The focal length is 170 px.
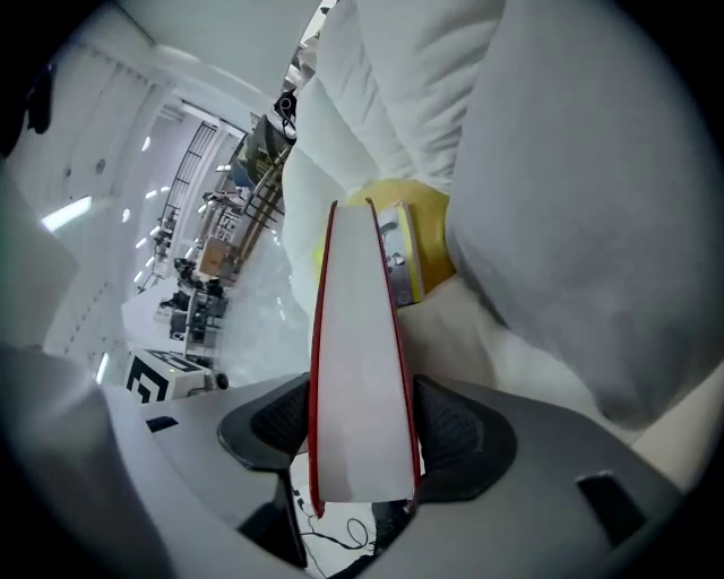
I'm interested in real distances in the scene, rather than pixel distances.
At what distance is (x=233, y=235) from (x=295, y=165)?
3196mm

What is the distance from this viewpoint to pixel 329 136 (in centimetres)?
34.3

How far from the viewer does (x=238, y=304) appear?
2338 millimetres

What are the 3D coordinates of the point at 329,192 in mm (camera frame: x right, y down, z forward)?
(-102, -302, 471)

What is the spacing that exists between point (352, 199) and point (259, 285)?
1.789 m

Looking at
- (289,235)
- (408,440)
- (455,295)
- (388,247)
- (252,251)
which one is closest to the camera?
(408,440)

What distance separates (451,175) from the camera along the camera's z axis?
0.192m

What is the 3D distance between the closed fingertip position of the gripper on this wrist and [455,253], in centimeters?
19.6

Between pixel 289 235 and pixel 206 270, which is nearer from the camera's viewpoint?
pixel 289 235

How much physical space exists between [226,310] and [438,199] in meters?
3.946

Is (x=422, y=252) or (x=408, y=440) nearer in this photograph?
(x=408, y=440)

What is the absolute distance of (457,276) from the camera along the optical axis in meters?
0.228

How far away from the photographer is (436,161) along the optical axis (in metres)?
0.197

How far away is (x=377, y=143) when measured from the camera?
29.0cm

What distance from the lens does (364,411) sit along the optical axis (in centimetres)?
6.9

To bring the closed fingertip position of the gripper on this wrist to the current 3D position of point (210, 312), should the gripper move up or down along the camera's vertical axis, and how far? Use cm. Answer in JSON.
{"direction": "down", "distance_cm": 39.6}

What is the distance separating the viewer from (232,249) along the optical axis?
2627mm

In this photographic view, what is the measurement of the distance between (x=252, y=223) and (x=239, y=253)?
0.649 m

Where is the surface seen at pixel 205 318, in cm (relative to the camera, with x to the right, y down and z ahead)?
(-349.9, 58.5, 296.1)

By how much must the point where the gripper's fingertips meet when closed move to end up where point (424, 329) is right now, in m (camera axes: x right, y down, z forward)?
(0.087, -0.004, 0.107)

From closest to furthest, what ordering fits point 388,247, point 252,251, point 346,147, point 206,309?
point 388,247 < point 346,147 < point 252,251 < point 206,309

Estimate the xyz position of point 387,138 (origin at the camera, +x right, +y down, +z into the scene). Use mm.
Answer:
(45, -288, 255)

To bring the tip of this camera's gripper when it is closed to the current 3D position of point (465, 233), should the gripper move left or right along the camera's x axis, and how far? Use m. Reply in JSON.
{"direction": "right", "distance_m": 0.125}

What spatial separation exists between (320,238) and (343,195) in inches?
5.85

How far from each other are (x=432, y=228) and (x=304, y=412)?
28.2 centimetres

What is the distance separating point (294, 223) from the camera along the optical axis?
543 millimetres

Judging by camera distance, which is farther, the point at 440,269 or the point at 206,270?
the point at 206,270
